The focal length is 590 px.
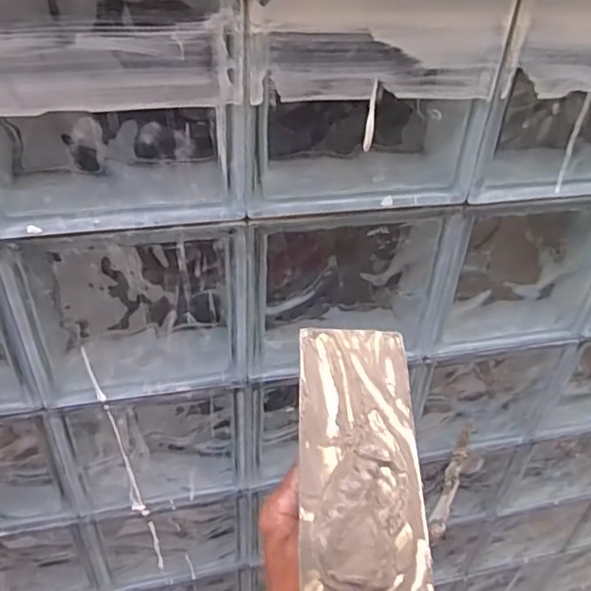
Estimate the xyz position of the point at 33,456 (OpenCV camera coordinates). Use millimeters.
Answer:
(-268, 165, 614)

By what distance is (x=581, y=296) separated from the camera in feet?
2.068

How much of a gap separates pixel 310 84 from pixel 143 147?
124 mm

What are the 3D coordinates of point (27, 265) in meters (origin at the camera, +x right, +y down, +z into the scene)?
(-0.206, -0.024, 0.456)

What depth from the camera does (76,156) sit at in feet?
1.328

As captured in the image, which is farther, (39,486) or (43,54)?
(39,486)

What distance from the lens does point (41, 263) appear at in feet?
1.502

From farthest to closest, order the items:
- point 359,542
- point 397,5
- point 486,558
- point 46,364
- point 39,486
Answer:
point 486,558, point 39,486, point 46,364, point 397,5, point 359,542

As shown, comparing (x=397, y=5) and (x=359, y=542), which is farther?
(x=397, y=5)

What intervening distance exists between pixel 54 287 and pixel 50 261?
1.09 inches

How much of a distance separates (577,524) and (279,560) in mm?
884

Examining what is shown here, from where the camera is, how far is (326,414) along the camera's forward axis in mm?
373

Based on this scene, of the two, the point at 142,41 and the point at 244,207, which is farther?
the point at 244,207

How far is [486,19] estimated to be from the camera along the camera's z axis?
405 mm

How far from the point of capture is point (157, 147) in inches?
16.16

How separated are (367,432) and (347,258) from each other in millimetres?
186

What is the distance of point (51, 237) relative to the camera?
1.442 feet

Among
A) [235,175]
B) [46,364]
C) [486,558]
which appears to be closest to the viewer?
[235,175]

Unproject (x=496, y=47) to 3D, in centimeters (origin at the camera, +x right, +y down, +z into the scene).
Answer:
(14.6, -18.0, 42.0)

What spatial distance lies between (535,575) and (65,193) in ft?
3.698

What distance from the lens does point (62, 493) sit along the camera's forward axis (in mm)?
646

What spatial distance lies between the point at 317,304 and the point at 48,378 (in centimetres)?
25.1

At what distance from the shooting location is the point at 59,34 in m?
0.357
